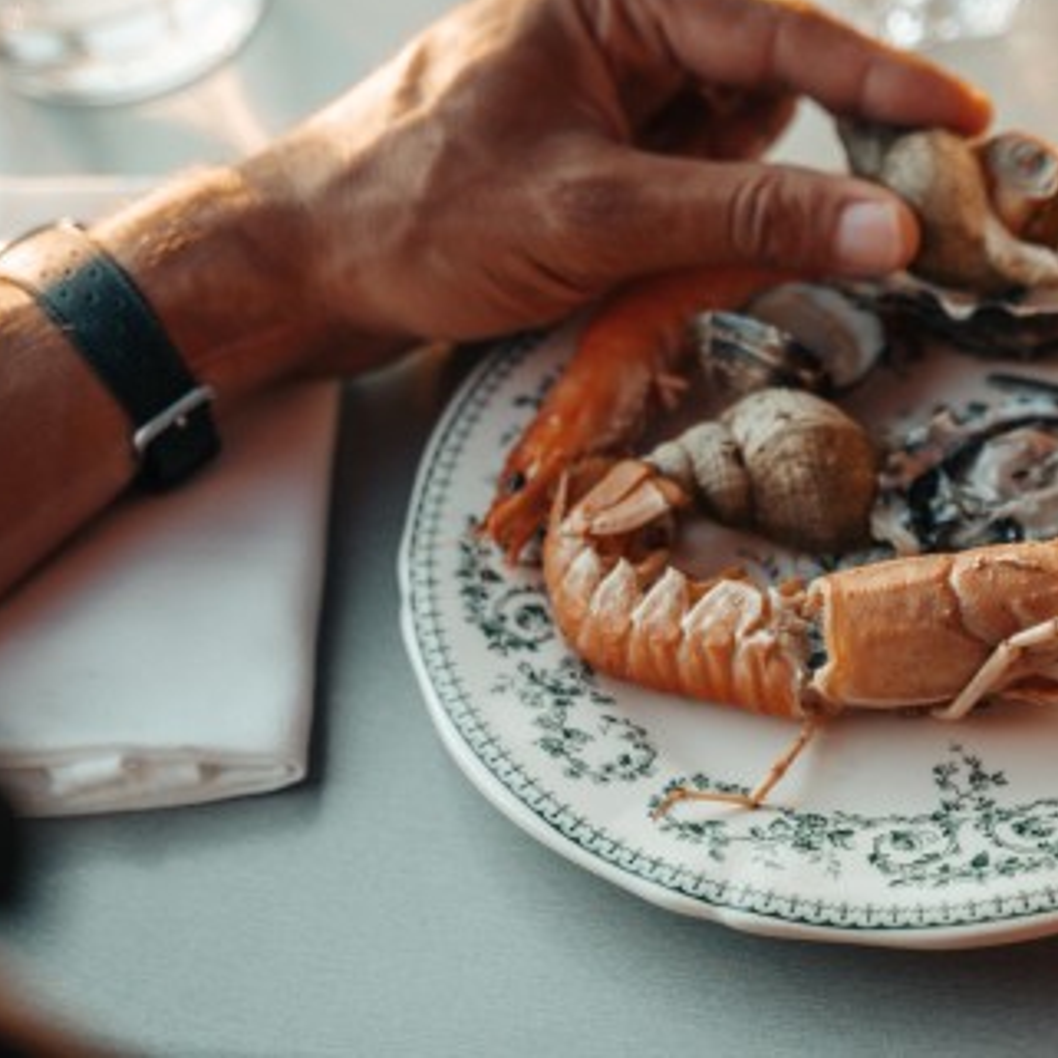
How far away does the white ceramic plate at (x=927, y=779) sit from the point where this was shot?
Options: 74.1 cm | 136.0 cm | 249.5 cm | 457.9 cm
74.1 cm

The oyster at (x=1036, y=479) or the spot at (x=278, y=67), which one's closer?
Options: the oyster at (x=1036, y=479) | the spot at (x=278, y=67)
the oyster at (x=1036, y=479)

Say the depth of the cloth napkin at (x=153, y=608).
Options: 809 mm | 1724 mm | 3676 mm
809 mm

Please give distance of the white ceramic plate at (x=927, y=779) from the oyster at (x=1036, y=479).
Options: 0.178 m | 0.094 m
0.094 m

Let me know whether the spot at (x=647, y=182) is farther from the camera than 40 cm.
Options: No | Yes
Yes

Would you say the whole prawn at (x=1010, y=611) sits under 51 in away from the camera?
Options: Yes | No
Yes

